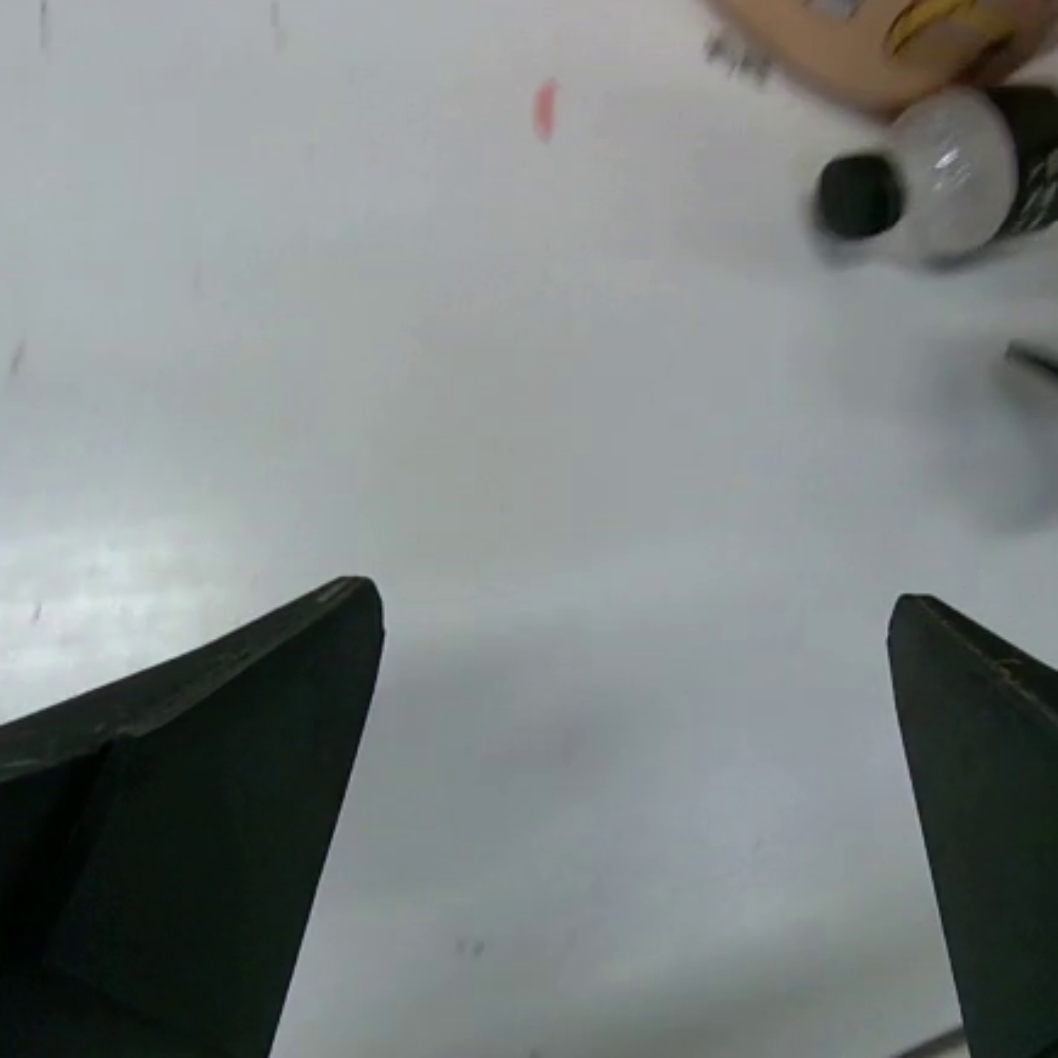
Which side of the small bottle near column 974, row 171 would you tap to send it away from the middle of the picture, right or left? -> Left.
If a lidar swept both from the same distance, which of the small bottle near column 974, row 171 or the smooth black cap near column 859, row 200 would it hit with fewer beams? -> The smooth black cap.
